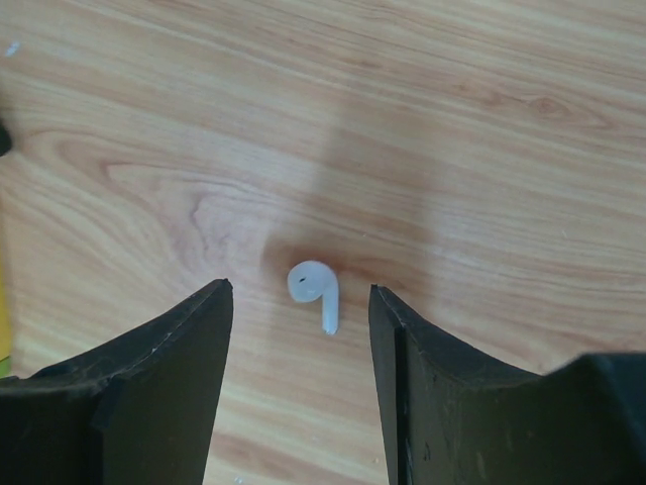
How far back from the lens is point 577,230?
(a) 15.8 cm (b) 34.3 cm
a
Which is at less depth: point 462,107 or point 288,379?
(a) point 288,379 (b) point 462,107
b
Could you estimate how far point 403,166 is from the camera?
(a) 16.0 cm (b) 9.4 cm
a
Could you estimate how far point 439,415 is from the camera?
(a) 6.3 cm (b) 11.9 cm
a
